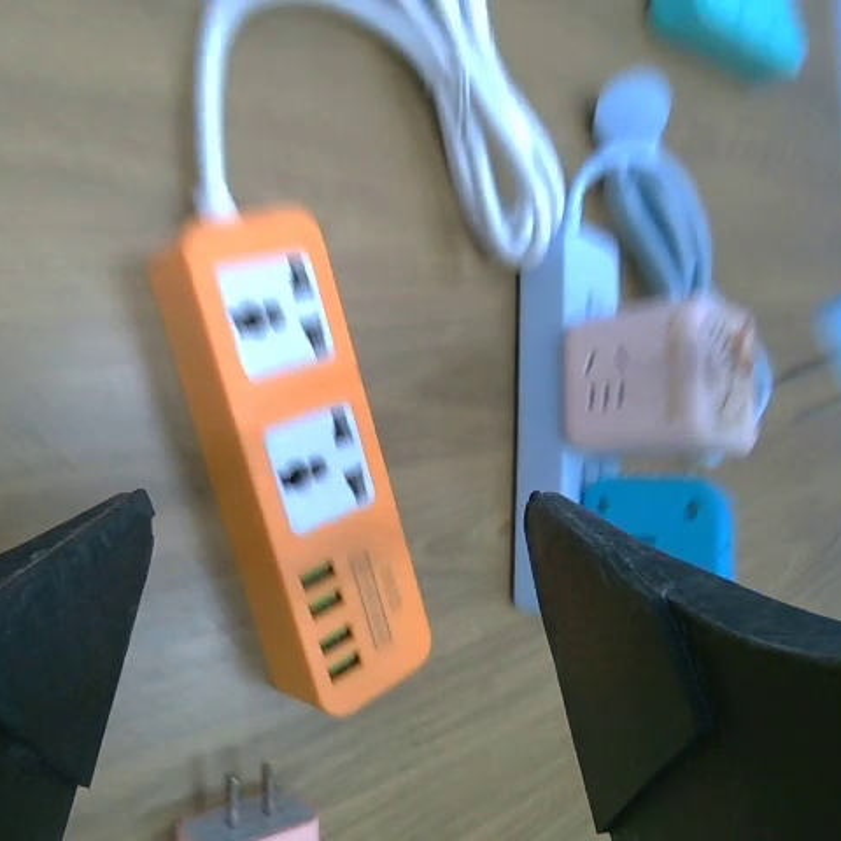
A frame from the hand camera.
With the small adapter at (x=268, y=815) as the fixed target, is the orange power strip at (x=246, y=293) moved down or up in the image?
a) up b) down
=> b) down
Horizontal position check: is the blue plug at (x=682, y=515) right or left of the small adapter at (x=268, y=815) in the image?
a) right b) left
=> a) right
in this photo, which way does the blue plug at (x=682, y=515) have to slide to end up at the orange power strip at (x=246, y=293): right or left?
a) left b) right
=> a) left
Ignoring horizontal offset, is the blue plug at (x=682, y=515) down or up from the small adapter at (x=268, y=815) in the frame?
a) up b) down
=> a) up
